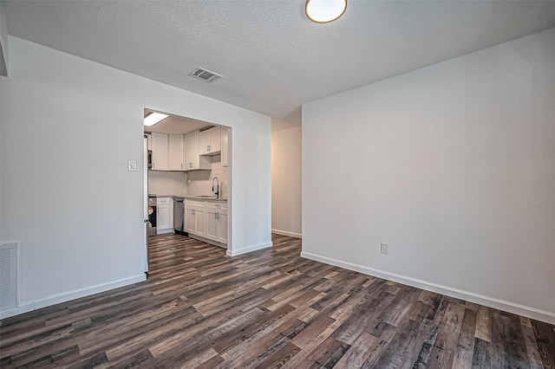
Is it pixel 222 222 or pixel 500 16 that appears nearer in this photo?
pixel 500 16

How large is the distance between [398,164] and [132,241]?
11.3 ft

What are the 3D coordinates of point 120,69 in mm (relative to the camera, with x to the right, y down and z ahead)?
(-1852, -1352, 2723)

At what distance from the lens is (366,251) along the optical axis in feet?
10.4

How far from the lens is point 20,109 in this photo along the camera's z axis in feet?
7.16

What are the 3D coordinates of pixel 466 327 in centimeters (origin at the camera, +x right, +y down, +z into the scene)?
(161, 122, 196)

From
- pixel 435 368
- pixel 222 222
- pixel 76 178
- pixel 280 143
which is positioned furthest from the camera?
pixel 280 143

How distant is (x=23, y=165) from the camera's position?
2.20 metres

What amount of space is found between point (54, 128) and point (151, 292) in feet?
6.54

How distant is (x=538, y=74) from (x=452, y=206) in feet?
4.56

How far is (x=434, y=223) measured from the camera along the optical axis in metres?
2.64

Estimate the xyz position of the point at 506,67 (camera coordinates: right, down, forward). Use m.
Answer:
(2.22, -1.14, 2.25)

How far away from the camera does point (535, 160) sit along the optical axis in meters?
2.12

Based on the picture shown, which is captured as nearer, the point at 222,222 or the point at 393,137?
the point at 393,137

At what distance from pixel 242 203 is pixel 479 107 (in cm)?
344

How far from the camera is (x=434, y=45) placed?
2.27 meters

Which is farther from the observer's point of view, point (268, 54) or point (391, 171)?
point (391, 171)

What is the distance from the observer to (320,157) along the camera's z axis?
371cm

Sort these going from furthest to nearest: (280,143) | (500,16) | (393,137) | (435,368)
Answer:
(280,143)
(393,137)
(500,16)
(435,368)

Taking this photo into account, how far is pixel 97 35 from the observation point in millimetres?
2113

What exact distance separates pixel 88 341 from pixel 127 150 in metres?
1.95

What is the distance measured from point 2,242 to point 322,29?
3.42 meters

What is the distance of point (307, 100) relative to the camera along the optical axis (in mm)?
3732
